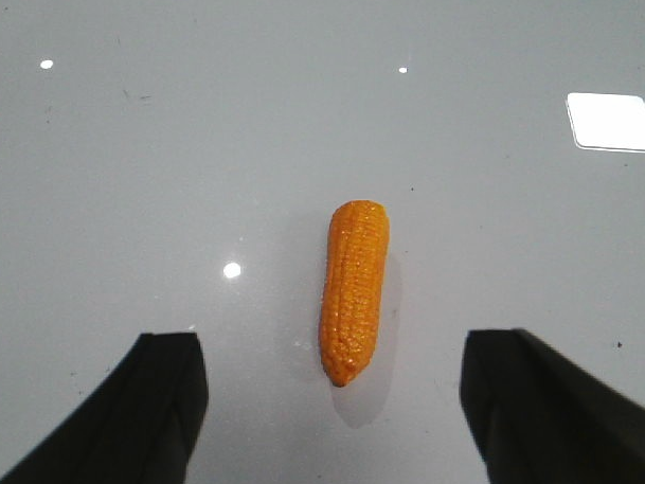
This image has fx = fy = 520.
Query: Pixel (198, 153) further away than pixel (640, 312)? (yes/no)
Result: yes
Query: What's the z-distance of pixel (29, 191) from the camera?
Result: 447 mm
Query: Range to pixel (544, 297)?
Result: 380 mm
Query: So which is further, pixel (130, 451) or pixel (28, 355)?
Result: pixel (28, 355)
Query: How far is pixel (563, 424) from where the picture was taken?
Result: 83 mm
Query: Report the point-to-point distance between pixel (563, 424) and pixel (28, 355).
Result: 370 mm
